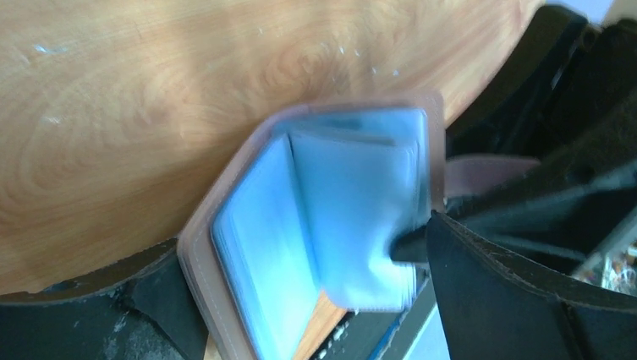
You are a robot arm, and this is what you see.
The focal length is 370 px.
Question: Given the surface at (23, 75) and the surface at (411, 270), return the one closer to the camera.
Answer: The surface at (23, 75)

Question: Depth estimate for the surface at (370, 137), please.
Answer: 15 cm

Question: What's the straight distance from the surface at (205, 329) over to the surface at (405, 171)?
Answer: 9 cm

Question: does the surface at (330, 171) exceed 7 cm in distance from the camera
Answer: Yes

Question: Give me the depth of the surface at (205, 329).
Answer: 12 cm

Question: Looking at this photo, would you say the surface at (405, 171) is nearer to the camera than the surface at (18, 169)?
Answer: No

